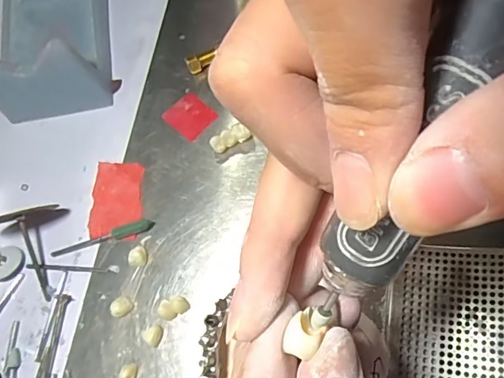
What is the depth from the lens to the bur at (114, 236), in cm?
22.9
